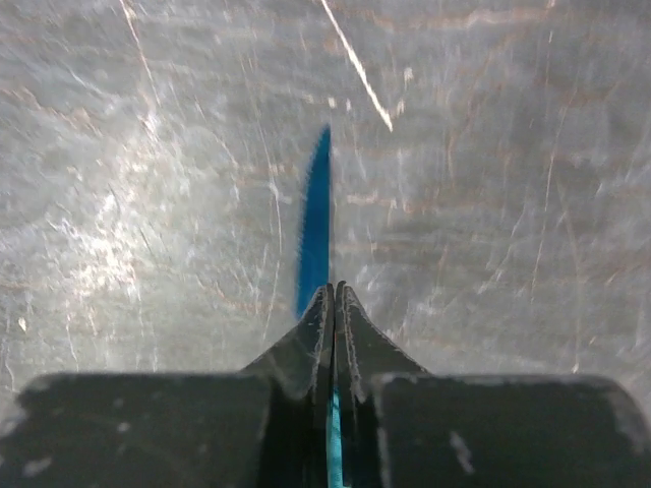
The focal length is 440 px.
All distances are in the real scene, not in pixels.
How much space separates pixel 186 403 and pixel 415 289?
0.179 meters

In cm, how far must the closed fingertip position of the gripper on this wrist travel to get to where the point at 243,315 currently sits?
7.0

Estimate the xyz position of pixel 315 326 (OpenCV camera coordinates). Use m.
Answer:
(-0.002, 0.020, 0.105)

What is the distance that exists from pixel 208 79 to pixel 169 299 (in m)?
0.098

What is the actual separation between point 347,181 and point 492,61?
8.1 cm

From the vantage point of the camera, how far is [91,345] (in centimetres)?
20.4

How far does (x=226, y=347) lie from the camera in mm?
206

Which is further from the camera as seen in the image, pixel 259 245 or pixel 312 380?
pixel 259 245

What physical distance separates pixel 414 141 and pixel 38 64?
0.160 metres

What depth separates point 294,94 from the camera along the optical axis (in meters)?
0.188

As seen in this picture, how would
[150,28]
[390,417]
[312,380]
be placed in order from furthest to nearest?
[150,28]
[312,380]
[390,417]

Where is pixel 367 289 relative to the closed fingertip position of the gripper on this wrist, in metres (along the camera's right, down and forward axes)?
(0.016, 0.004, 0.054)

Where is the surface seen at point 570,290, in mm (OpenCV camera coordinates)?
(118, 22, 206)

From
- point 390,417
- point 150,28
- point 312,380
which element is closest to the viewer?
point 390,417

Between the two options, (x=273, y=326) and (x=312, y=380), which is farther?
(x=273, y=326)

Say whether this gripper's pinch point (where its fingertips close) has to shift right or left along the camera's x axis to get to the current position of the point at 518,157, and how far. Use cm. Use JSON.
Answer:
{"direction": "right", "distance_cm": 8.3}

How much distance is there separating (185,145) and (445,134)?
11.3 centimetres

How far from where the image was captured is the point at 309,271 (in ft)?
0.660

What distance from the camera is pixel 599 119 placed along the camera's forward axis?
193mm

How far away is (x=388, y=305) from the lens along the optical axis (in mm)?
205

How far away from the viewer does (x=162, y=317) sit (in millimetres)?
203

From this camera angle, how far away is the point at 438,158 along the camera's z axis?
19.4 cm

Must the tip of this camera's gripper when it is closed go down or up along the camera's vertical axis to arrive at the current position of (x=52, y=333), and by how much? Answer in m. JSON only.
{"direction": "down", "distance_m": 0.024}

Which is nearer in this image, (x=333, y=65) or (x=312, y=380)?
(x=312, y=380)

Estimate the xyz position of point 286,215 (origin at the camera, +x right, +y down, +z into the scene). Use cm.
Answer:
(-1.7, -1.3, 19.6)

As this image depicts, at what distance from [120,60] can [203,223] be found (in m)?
0.074

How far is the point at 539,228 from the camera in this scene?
0.201m
